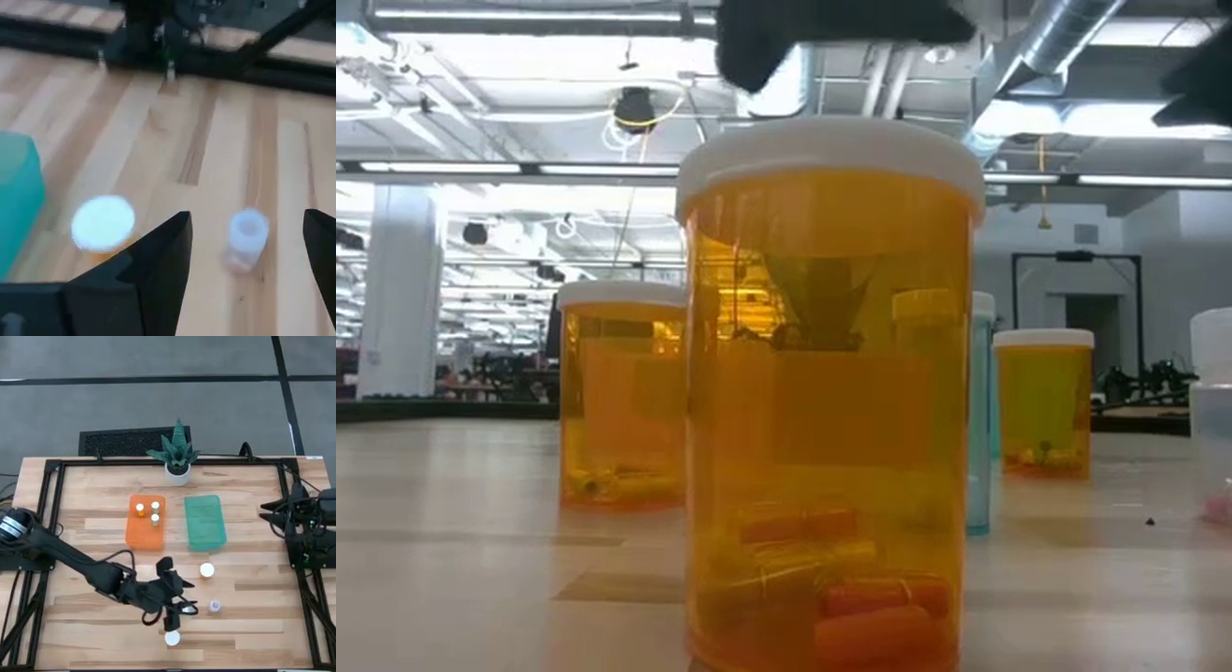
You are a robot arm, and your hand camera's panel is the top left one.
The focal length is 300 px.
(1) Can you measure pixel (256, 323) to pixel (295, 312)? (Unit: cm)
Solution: 3.6 centimeters
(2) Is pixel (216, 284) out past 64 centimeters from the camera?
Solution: nope
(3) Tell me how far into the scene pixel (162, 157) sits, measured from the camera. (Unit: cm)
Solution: 36.4 centimeters
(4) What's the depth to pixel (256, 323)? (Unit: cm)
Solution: 23.6 centimeters
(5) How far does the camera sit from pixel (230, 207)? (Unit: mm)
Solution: 312 millimeters
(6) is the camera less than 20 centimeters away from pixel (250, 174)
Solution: nope
